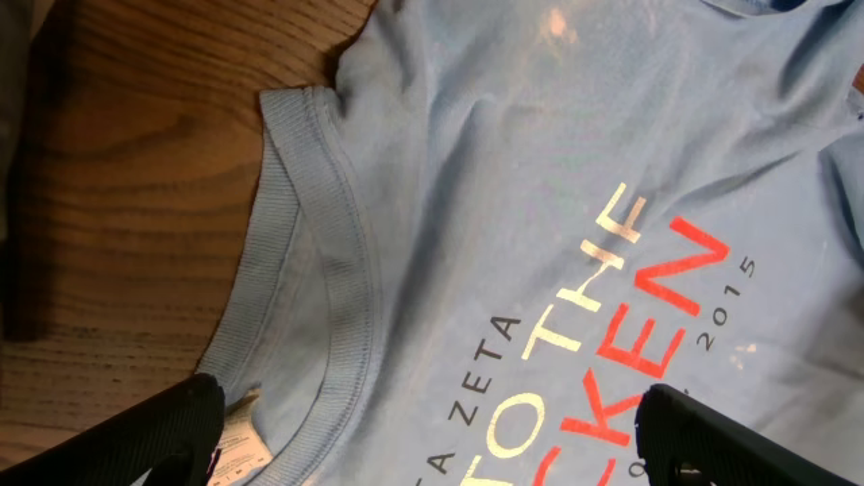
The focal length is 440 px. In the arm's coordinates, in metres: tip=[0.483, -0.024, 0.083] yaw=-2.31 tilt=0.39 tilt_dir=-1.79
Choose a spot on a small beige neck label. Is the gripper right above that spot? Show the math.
Small beige neck label: pixel (247, 456)
Spot straight below the gripper: (357, 273)
Error right in the image ≈ -0.049 m
Error up in the image ≈ -0.073 m
Image right, in the arm's axes = (cos(yaw), sin(yaw)) = (cos(-2.31), sin(-2.31)) = (-0.674, -0.739)
Image up, in the arm's axes = (-sin(yaw), cos(yaw)) = (0.739, -0.674)
Move = error right × image right + error up × image up = -0.049 × (-0.674, -0.739) + (-0.073) × (0.739, -0.674) = (-0.021, 0.085) m
New position = tip + move = (0.483, -0.024) + (-0.021, 0.085) = (0.462, 0.061) m
Distance to move = √((-0.021)² + 0.085²) = 0.088 m
Lined up (within 0.02 m)? 0.088 ≥ 0.02, so no
